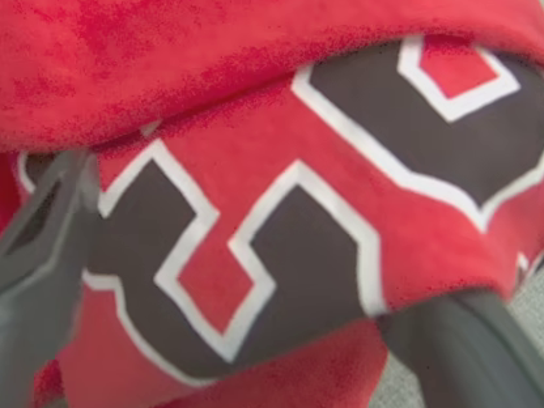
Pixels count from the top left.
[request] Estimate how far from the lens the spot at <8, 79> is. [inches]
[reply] Approximately 4.3 in
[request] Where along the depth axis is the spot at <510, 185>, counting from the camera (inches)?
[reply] Approximately 3.7 in
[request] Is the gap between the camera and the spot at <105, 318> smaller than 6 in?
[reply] Yes
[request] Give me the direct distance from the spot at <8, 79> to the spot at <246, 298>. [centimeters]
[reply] Approximately 5.7 cm
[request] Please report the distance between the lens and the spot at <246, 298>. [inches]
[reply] Approximately 3.8 in
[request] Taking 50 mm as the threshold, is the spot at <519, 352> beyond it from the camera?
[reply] Yes
